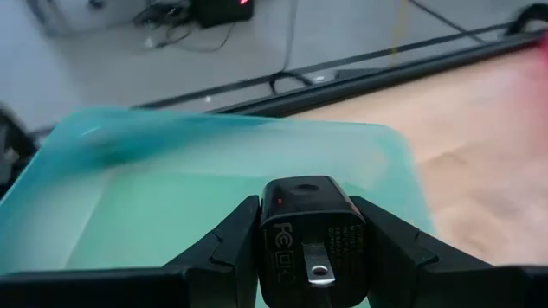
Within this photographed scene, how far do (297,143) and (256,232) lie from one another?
0.17m

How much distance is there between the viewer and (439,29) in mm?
2278

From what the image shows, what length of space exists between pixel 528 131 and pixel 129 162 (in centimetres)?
43.4

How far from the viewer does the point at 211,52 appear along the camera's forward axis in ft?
6.36

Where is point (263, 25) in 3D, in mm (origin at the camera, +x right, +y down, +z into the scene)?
(-81, -1013, 2216)

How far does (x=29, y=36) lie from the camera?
1.99m

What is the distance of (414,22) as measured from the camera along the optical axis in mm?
2357

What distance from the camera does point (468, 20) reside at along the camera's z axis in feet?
7.93

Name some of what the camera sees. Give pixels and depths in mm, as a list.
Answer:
- black block [310,240]: 79 mm
- teal tray [172,172]: 264 mm

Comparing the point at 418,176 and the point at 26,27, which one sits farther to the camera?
the point at 26,27

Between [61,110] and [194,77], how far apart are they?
733 mm

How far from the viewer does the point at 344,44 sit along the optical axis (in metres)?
2.07

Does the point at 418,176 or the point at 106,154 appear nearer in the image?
the point at 106,154

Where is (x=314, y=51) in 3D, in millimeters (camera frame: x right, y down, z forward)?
(289, -727, 1990)

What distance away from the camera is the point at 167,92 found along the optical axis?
1642mm

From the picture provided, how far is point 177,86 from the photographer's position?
1.68m

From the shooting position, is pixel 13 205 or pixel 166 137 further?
pixel 166 137

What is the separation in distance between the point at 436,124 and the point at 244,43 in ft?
6.23
